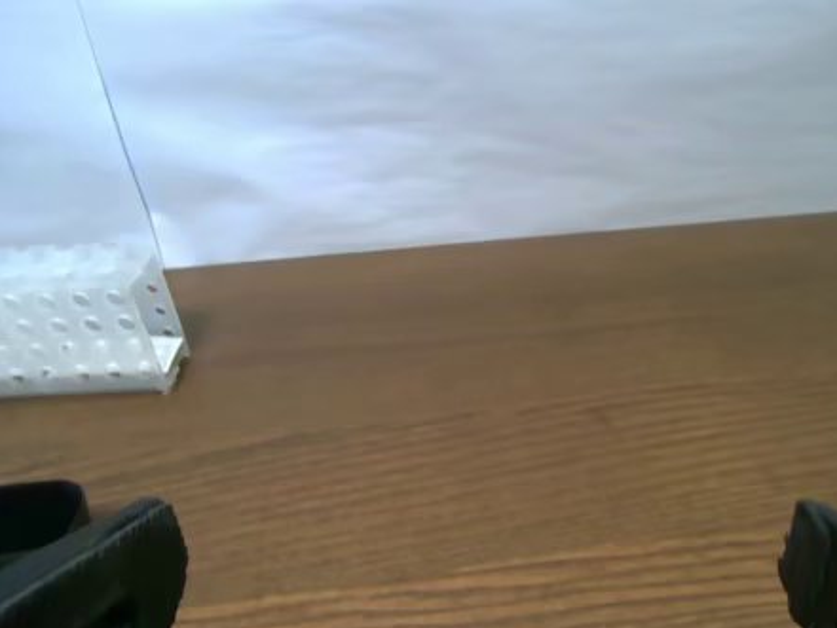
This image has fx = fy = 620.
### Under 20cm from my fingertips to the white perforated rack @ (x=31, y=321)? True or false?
false

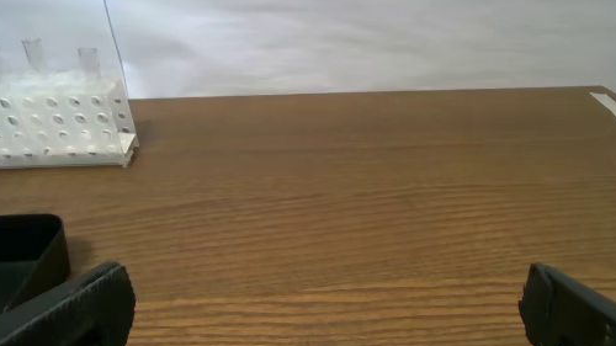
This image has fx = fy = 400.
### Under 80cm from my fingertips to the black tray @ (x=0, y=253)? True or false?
true

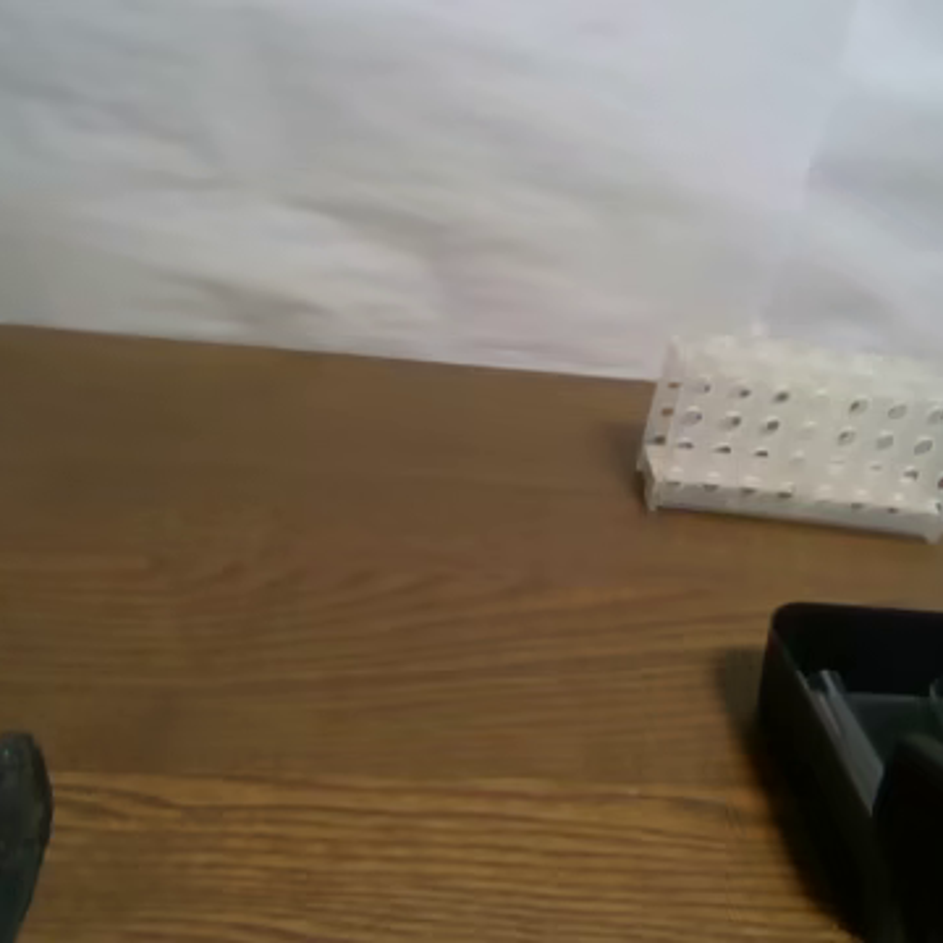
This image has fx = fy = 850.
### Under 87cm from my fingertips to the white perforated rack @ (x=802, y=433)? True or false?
true

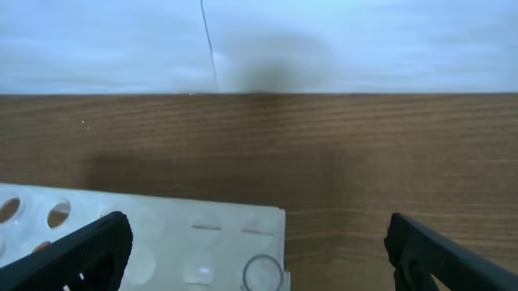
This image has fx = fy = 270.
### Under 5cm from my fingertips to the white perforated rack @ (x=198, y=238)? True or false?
false

